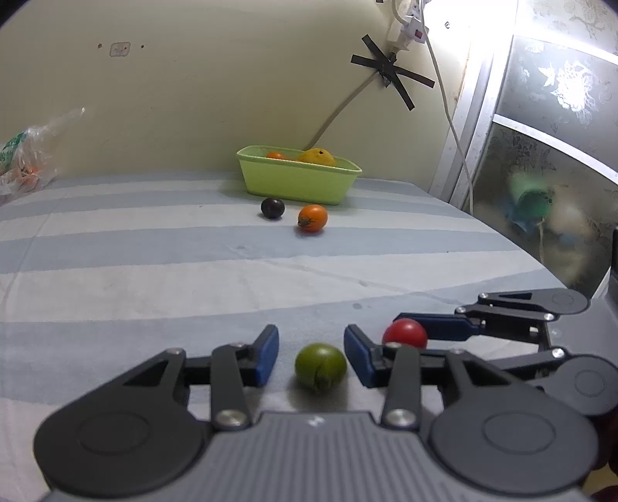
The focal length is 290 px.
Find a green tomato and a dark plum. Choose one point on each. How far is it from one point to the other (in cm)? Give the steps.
Green tomato: at (320, 367), depth ~ 13.3 cm
Dark plum: at (272, 207), depth ~ 30.7 cm
Offset in the image plane ~ 12.2 cm
Depth offset = 30.7 - 13.3 = 17.4 cm
Total distance = sqrt(offset in the image plane**2 + depth offset**2) = sqrt(12.2**2 + 17.4**2) = 21.3 cm
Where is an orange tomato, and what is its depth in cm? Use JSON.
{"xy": [312, 217], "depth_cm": 29.3}
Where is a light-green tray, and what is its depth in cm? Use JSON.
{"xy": [296, 180], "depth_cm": 36.2}
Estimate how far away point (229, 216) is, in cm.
30.2
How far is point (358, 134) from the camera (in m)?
0.555
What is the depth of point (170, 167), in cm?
43.3
